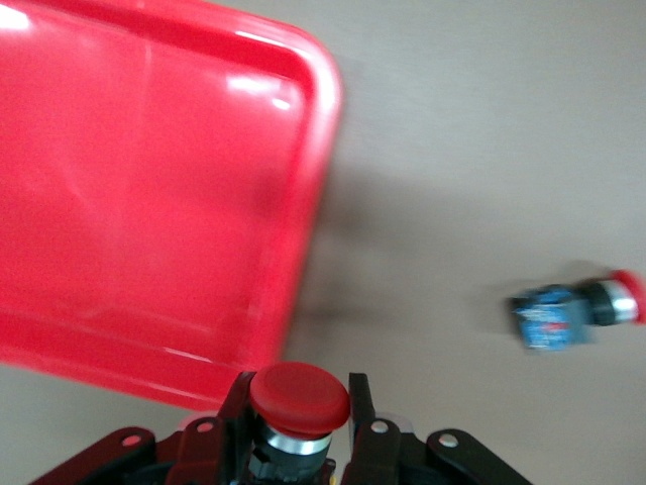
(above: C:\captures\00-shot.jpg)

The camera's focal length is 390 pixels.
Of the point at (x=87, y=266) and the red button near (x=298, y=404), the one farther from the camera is the point at (x=87, y=266).
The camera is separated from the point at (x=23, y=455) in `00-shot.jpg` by 0.339m.
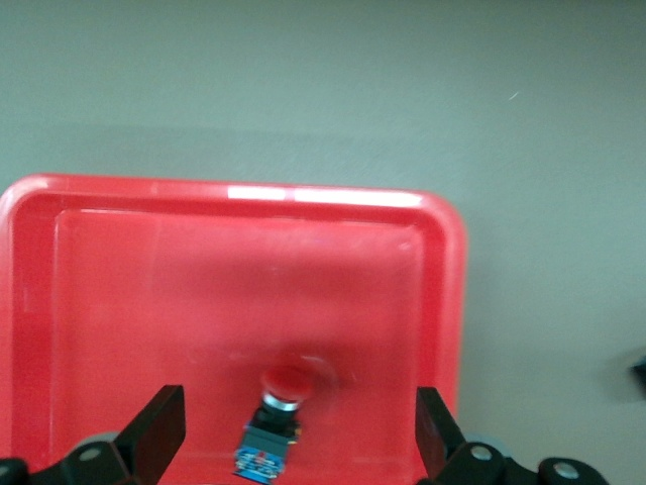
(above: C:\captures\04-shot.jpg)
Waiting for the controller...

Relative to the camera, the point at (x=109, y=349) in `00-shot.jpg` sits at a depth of 0.293m.
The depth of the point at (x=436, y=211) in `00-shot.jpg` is 0.268m.
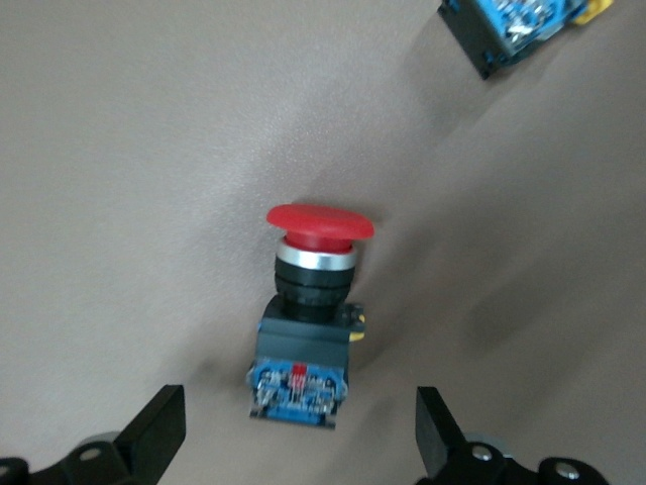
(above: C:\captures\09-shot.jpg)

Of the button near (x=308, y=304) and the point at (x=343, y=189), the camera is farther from the point at (x=343, y=189).
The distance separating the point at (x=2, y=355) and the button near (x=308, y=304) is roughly 0.146m.
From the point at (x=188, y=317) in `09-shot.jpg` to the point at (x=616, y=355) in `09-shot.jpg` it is 0.182m.
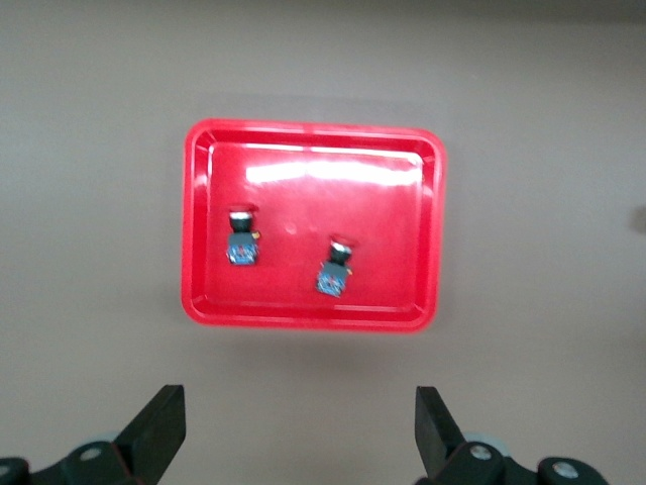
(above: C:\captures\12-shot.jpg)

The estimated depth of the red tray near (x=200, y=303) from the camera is 0.516m.
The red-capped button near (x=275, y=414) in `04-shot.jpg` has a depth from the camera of 0.285m.
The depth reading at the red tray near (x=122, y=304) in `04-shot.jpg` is 0.302m.
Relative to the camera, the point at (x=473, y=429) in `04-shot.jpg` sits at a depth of 0.312m.
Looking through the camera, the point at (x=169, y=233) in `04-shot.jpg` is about 0.300m away.
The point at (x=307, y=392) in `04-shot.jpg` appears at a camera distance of 0.302m.
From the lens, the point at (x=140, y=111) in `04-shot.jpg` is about 0.296m away.
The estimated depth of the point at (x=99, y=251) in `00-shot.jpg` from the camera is 0.285m.
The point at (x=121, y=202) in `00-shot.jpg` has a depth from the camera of 0.275m.
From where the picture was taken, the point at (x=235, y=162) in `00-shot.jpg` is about 0.264m away.
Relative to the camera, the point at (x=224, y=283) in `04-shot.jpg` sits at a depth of 0.302m.
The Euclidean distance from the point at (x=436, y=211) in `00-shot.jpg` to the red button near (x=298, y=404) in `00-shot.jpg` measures 0.178m.
